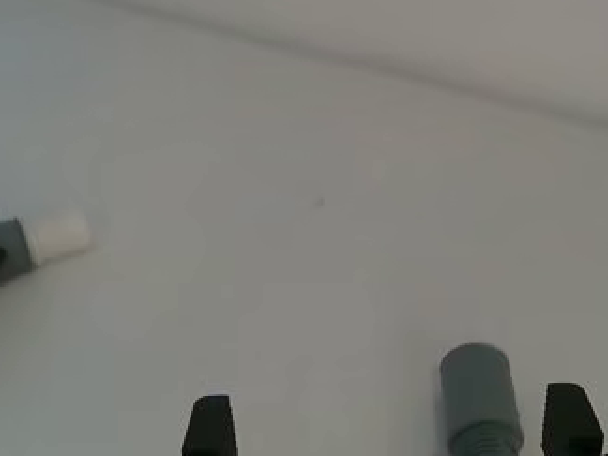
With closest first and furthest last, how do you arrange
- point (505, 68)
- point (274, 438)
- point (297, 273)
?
point (274, 438) → point (297, 273) → point (505, 68)

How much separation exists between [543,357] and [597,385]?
1.19 inches

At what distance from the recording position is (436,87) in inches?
22.16

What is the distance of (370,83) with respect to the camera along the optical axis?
0.57m

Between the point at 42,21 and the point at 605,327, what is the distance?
498 millimetres

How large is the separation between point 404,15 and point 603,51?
0.14 m

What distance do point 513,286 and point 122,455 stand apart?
8.95 inches

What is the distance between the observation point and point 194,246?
1.401 ft

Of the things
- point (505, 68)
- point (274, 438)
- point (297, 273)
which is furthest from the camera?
point (505, 68)

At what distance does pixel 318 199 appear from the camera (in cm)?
46.1

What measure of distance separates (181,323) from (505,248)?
195 millimetres

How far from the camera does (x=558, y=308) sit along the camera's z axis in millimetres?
401

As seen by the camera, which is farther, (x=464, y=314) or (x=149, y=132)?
(x=149, y=132)

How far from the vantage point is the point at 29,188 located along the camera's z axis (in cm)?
46.4

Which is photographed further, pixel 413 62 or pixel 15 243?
pixel 413 62

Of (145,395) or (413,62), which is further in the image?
(413,62)

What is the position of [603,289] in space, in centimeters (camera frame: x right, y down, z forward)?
(17.3, 3.6, 41.3)

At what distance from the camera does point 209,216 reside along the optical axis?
1.469 feet

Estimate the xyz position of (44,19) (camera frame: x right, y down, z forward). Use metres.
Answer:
(-0.212, -0.171, 0.630)

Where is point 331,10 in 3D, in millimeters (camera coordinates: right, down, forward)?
(21, -162, 555)

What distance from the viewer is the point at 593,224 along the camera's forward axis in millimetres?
457

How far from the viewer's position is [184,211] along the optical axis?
17.72 inches

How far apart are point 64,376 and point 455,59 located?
0.35 m
